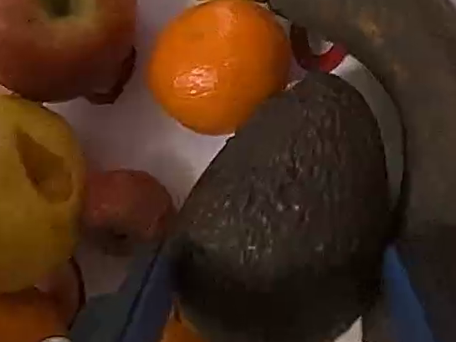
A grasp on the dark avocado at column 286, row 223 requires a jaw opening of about 6.7cm.
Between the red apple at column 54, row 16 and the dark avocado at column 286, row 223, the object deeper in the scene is the red apple.
